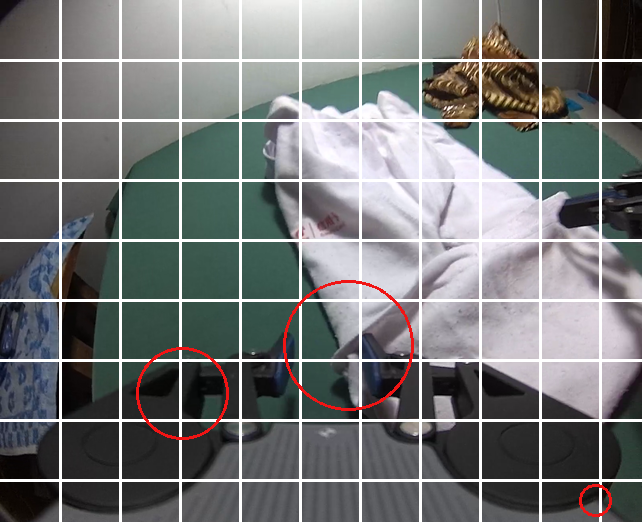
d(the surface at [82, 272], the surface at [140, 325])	58 cm.
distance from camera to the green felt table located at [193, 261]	28 cm.
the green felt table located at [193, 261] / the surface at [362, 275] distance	17 cm.
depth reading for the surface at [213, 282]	26 cm.
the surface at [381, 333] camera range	17 cm.
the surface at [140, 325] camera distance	24 cm.
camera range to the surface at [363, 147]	28 cm.
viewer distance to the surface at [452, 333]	16 cm.
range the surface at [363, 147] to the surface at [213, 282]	19 cm.
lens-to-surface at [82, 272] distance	58 cm.
